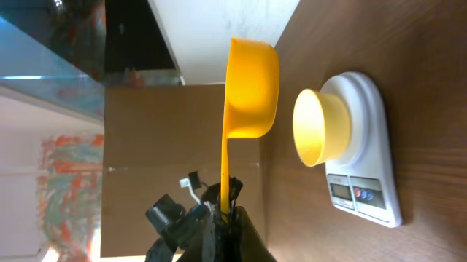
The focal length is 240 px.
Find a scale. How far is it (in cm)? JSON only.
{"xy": [359, 170], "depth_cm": 34.0}
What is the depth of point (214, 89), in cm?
121.4
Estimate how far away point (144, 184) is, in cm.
116.0
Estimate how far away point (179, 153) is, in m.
1.175
